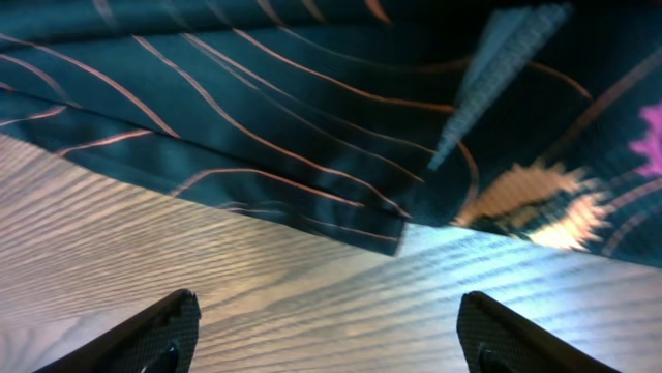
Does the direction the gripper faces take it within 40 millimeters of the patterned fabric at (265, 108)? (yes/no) no
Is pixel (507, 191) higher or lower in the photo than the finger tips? higher
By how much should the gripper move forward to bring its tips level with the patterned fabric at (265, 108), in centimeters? 2.6
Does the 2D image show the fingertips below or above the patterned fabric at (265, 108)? below
